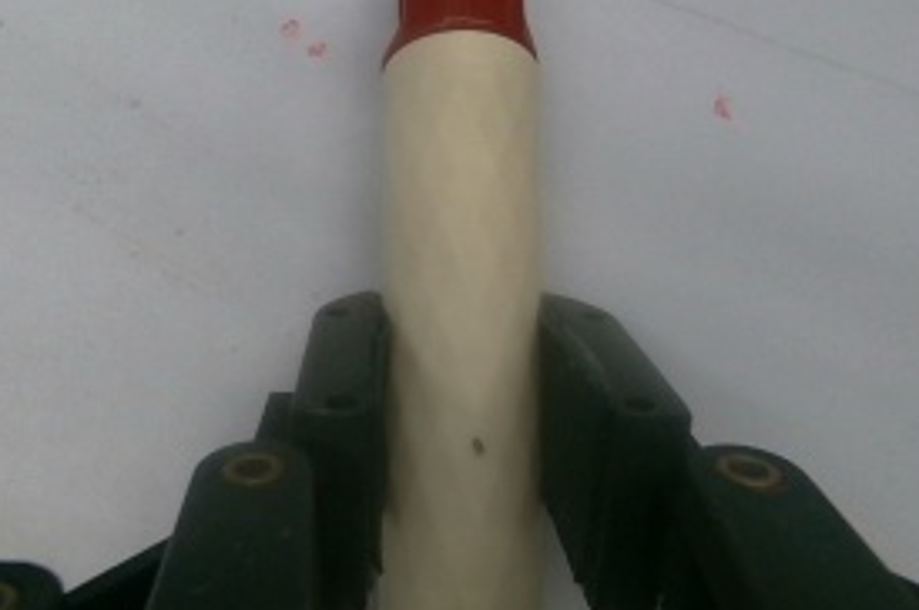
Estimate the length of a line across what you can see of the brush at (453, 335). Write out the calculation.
Real span ≈ 1.7 cm
Opposite edges: (394, 335), (534, 335)
Span in the image = 534 − 394 = 140 px
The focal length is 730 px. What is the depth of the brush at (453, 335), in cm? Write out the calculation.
Depth = focal length × real span / span in the image = 730 × 1.7 / 140 = 8.9 cm
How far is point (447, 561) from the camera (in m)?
0.084
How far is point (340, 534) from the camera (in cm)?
7.5
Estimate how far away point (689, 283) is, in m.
0.119
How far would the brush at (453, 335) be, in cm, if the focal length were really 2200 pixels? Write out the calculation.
Depth = focal length × real span / span in the image = 2200 × 1.7 / 140 = 26.7 cm
